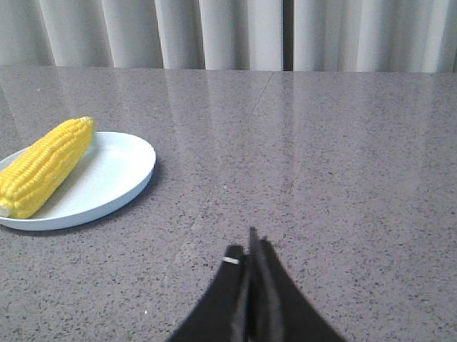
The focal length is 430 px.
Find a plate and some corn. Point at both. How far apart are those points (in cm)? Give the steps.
Plate: pixel (113, 171), depth ~ 49.3 cm
Corn: pixel (16, 193), depth ~ 40.1 cm
Difference in the image plane ~ 6.4 cm
Depth difference = 49.3 - 40.1 = 9.2 cm
Straight-line distance = sqrt(difference in the image plane**2 + depth difference**2) = sqrt(6.4**2 + 9.2**2) = 11.2 cm
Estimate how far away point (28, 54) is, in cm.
94.3
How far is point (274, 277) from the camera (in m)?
0.092
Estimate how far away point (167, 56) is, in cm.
85.0
